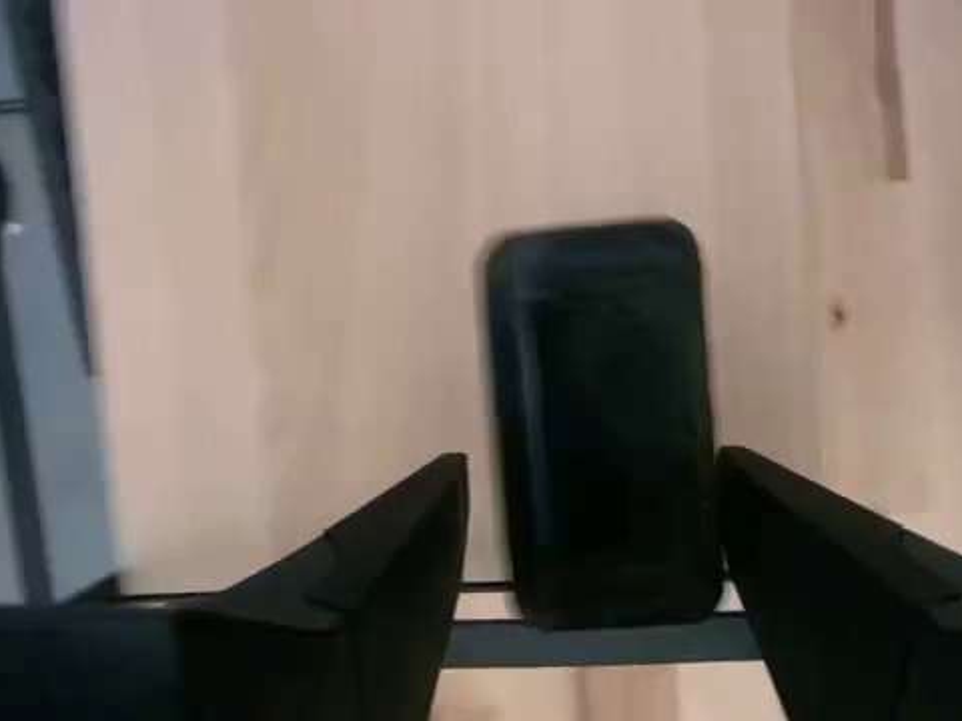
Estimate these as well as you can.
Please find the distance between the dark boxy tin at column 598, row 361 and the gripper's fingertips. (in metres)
0.029 metres
